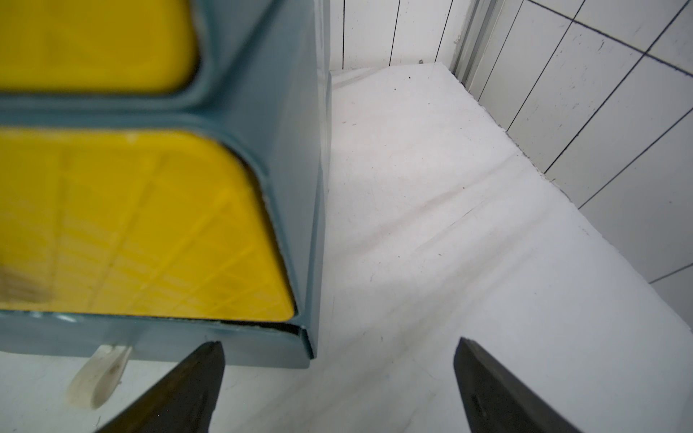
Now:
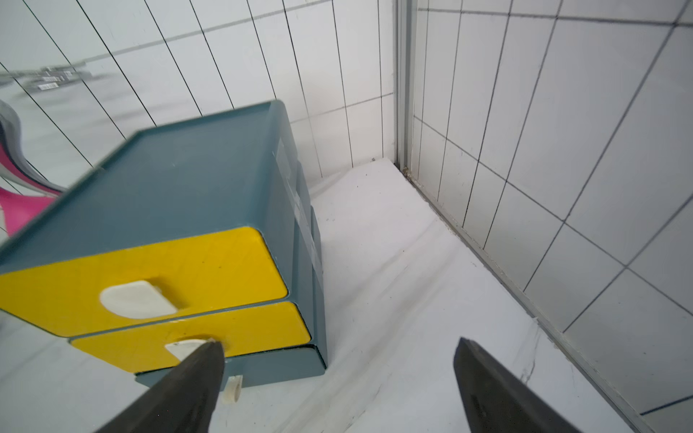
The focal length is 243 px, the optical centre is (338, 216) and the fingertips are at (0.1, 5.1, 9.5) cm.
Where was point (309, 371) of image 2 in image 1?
[282, 360]
